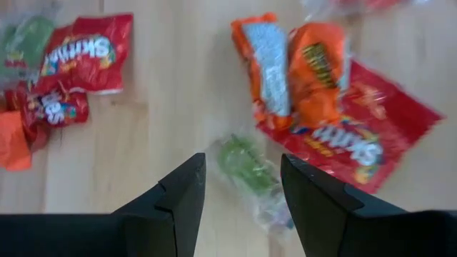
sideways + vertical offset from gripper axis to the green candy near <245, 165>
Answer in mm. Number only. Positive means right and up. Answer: 1, -21
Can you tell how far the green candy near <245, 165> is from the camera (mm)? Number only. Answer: 151
